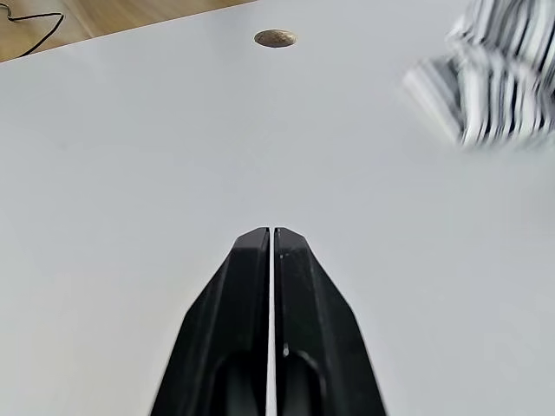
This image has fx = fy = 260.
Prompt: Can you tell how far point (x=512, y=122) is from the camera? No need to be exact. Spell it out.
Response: Twenty-one centimetres.

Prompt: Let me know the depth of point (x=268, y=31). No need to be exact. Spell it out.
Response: Thirty-one centimetres.

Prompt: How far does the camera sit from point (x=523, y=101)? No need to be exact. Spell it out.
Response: Twenty-one centimetres.

